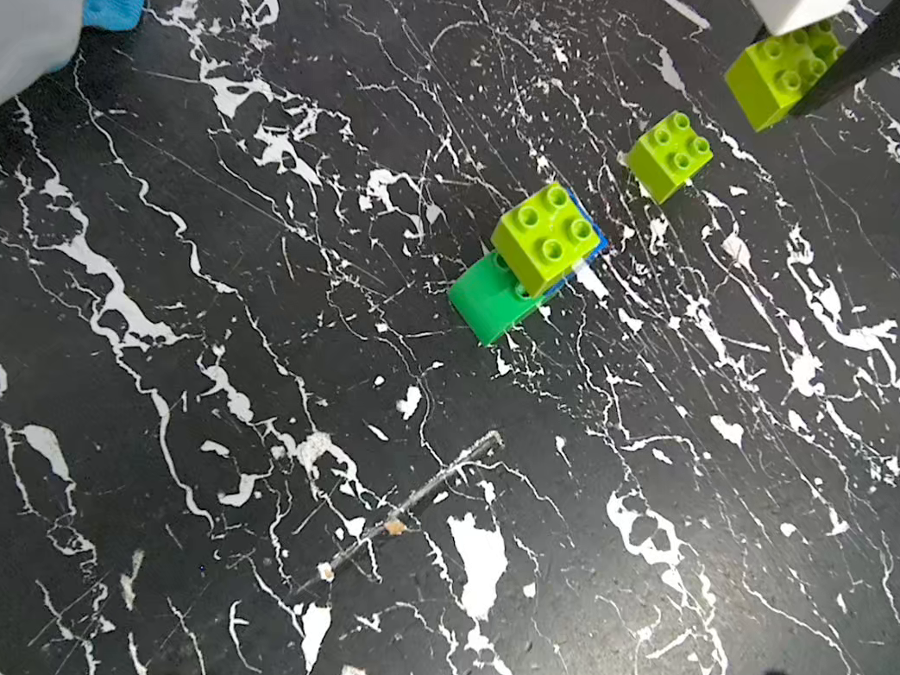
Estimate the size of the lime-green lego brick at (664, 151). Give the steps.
True size ≈ 3.1 cm
Edges: (648, 131), (688, 180)
Apparent size = √((688 − 648)² + (180 − 131)²) = 63 px
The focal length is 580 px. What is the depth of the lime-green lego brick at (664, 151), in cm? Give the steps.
Distance from the camera = focal length × true size / apparent size = 580 × 3.1 / 63 = 28.5 cm
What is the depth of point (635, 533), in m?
0.28
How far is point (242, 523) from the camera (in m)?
0.24
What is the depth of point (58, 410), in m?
0.24
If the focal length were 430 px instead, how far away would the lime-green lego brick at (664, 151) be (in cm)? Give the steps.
Distance from the camera = focal length × true size / apparent size = 430 × 3.1 / 63 = 21.2 cm
